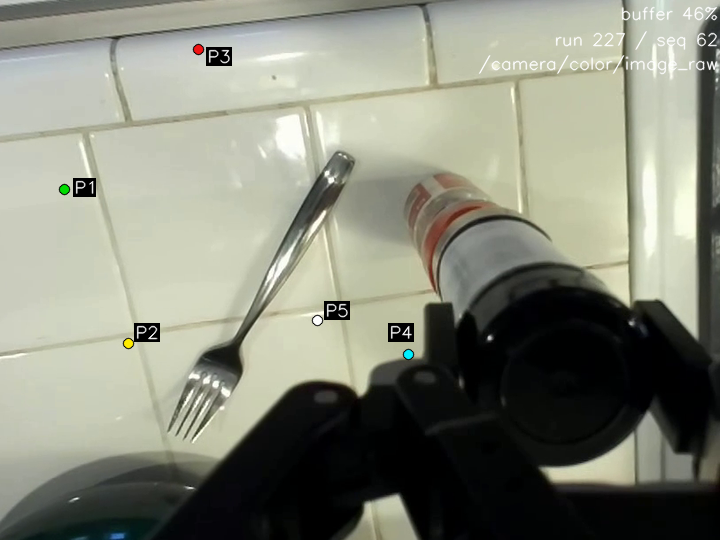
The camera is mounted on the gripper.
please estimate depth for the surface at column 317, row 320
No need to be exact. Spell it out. Thirty-seven centimetres.
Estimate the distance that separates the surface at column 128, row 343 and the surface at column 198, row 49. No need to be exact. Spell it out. Sixteen centimetres.
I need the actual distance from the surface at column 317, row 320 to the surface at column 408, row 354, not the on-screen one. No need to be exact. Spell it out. Six centimetres.
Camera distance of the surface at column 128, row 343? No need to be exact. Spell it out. Thirty-seven centimetres.
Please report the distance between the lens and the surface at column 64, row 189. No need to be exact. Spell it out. Thirty-five centimetres.
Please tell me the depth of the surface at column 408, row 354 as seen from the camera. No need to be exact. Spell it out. Thirty-eight centimetres.
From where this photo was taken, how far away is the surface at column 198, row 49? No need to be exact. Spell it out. Thirty-three centimetres.
